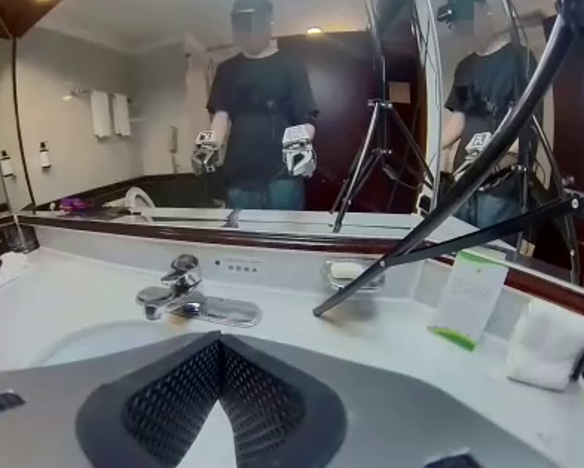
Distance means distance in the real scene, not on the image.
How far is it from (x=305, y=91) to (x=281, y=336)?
945 mm

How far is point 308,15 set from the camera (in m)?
1.291

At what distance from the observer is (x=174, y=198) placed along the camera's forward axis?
72.31 inches

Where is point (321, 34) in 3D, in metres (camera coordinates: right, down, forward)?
(0.308, -1.394, 1.312)

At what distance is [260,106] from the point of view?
0.897 meters

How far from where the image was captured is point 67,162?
0.919m

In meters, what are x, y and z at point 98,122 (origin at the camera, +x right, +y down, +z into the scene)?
(-1.314, -0.797, 1.071)

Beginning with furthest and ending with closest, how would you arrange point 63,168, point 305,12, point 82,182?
point 305,12 → point 82,182 → point 63,168

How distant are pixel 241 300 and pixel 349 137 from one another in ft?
5.007

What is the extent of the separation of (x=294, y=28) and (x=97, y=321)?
203.0 centimetres

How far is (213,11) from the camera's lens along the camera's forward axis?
115.0 cm

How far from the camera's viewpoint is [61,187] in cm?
91.1

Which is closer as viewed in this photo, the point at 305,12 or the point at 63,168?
the point at 63,168

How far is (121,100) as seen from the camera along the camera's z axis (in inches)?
48.03

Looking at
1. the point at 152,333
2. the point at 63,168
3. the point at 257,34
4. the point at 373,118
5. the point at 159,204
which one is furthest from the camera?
the point at 159,204

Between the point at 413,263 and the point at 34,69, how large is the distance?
1.949 m

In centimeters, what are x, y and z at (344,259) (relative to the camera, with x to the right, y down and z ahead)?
(9.6, 4.6, 42.8)

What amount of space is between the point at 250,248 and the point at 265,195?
2.164 ft

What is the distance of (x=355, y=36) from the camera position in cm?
133.5

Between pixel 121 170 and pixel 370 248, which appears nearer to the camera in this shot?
pixel 370 248

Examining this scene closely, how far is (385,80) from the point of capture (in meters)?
0.564

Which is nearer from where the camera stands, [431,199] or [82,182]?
[431,199]

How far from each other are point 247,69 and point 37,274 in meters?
1.128
